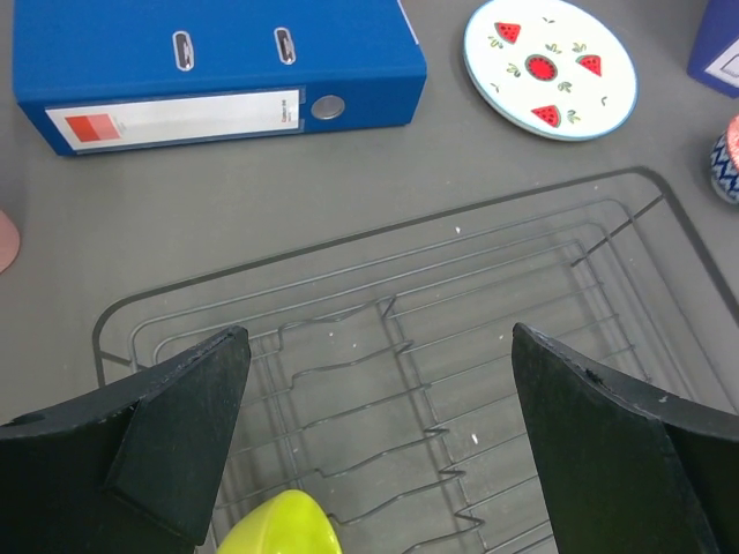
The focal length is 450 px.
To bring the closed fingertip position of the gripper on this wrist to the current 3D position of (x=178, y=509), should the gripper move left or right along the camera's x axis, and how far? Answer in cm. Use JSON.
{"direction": "left", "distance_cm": 4.4}

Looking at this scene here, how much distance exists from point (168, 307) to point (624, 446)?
347mm

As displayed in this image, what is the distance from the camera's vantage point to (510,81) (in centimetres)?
49.3

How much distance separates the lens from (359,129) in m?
0.445

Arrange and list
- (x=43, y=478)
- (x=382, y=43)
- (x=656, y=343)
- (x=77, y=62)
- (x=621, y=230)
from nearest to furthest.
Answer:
1. (x=43, y=478)
2. (x=77, y=62)
3. (x=382, y=43)
4. (x=656, y=343)
5. (x=621, y=230)

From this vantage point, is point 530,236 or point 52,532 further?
point 530,236

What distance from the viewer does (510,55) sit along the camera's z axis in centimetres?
50.8

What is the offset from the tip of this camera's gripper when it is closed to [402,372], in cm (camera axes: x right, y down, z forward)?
(2.1, 5.8, 22.1)

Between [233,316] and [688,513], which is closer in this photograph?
[688,513]

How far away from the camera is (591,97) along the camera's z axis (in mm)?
505

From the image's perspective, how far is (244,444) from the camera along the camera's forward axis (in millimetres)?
331

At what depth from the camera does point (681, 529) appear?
6.7 centimetres

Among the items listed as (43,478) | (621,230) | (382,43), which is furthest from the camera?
(621,230)

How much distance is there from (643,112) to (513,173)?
0.672ft

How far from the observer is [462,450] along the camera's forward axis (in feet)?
1.169

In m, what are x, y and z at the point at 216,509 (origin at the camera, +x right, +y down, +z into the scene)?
(-0.111, 0.162, 0.312)

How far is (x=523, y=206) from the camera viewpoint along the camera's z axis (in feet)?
1.469

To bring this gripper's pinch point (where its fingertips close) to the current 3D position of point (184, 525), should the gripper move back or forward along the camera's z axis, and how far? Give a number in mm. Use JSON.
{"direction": "back", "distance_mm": 48}

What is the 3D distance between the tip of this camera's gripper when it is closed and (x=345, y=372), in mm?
222

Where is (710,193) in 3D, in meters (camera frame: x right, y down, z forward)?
(0.374, -0.094, 0.497)

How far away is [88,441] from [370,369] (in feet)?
0.999

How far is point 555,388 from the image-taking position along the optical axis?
0.111 metres

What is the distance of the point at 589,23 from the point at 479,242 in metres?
0.336

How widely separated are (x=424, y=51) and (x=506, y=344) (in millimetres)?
332

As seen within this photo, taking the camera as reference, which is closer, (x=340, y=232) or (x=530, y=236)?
(x=340, y=232)

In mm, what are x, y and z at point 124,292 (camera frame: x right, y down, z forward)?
(-199, 12, 354)

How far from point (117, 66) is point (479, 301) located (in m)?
0.346
